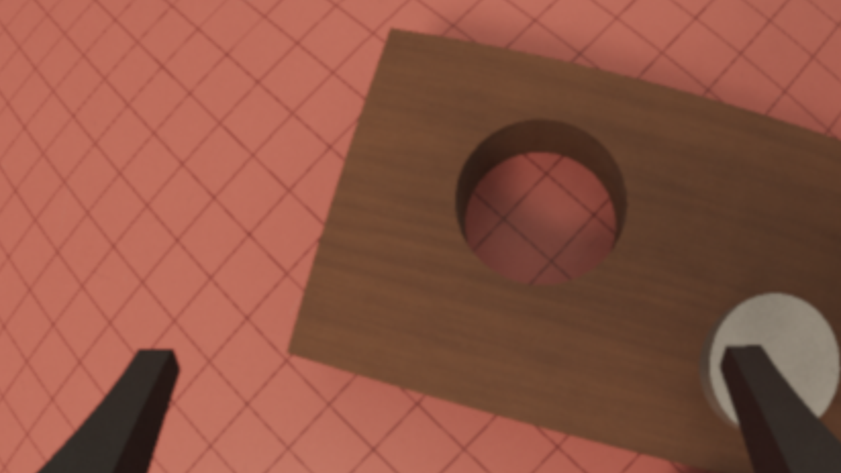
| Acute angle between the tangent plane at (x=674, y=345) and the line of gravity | 90° |
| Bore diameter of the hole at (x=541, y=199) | 4.5 centimeters |
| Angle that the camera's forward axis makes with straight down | 16° |
